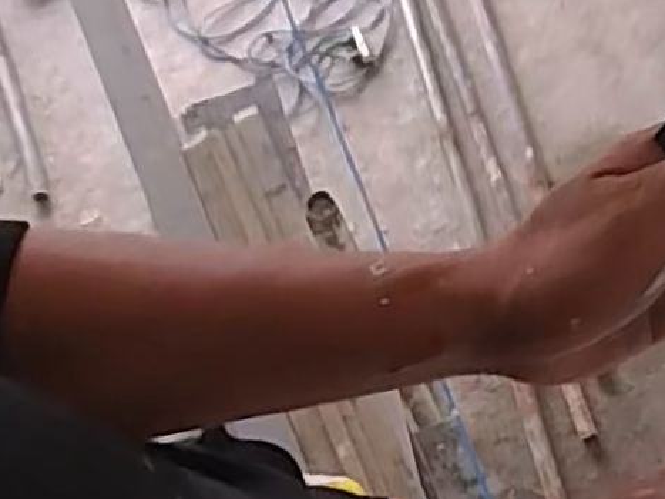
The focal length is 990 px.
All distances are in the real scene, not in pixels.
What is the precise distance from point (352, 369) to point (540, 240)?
0.090 metres

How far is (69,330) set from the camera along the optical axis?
36.5 centimetres

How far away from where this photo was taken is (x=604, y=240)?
30.6 cm

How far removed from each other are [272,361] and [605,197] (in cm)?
13.6

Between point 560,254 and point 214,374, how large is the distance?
136 millimetres

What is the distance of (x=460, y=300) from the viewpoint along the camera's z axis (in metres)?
0.340

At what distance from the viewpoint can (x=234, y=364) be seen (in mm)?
370

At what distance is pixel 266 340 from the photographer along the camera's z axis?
1.199 ft

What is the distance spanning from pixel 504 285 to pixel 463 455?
4.963 ft

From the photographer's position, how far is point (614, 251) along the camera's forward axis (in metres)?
0.307

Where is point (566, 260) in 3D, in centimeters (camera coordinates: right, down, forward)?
(7.5, 0.3, 31.5)

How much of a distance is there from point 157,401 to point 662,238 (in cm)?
19.6

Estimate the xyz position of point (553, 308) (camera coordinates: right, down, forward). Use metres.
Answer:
(0.072, 0.019, 0.321)

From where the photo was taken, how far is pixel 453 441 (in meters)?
1.806

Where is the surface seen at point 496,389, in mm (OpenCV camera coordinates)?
(452, 389, 2710)

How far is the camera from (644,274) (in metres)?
0.311

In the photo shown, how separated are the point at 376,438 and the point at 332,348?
3.786 feet

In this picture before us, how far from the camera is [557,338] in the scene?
334 mm
